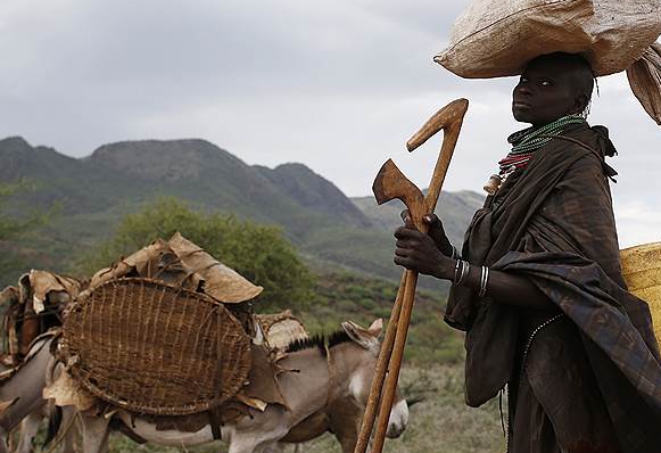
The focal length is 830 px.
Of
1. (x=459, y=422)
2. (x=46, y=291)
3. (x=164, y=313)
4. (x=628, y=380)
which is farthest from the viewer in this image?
(x=459, y=422)

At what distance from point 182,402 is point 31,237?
1239cm

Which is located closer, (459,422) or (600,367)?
(600,367)

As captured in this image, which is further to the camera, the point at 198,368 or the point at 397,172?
the point at 198,368

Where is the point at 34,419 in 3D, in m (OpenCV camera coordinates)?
(-2.83, 1.84, 7.90)

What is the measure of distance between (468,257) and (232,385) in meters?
3.63

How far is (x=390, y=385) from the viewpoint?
293 cm

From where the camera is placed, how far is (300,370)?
22.4 feet

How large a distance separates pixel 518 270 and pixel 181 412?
4205 mm

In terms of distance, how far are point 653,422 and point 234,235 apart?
61.0 ft

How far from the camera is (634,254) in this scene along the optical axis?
2888mm

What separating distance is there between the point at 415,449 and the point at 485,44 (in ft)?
26.9

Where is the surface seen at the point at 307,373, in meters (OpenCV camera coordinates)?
(-0.19, 1.22, 6.85)

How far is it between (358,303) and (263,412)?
3174 centimetres

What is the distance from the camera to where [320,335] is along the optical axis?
7.20 meters

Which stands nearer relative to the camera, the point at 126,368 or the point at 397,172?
the point at 397,172

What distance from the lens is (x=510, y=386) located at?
2.96m

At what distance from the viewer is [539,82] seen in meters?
2.93

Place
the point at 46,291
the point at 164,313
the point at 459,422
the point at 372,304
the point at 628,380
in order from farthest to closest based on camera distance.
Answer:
the point at 372,304 → the point at 459,422 → the point at 46,291 → the point at 164,313 → the point at 628,380

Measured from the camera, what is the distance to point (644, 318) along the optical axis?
2693mm

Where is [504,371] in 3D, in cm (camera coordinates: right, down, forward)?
(58, 49, 279)

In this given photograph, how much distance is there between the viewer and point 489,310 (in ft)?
9.34

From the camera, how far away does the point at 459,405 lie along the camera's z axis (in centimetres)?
1397
